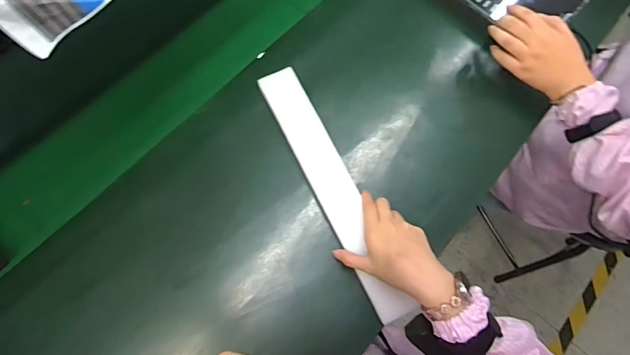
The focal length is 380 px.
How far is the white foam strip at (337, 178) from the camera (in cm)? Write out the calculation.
Edge pixels: (272, 73), (402, 317)
Actual span: about 36.7 cm
Apparent span = sqrt((402 - 272)^2 + (317 - 73)^2) = 276 px
Distance = focal length * actual span / apparent span = 380 * 36.7 / 276 = 50.5 cm
